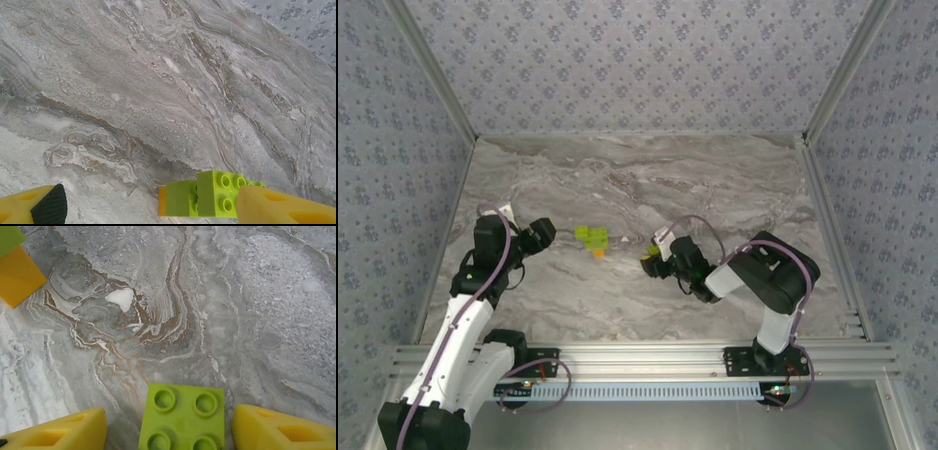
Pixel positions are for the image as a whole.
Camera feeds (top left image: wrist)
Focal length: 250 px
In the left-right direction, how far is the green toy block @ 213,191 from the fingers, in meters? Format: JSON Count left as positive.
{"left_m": -0.045}
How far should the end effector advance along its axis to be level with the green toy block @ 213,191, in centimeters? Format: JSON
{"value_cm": 6.0}
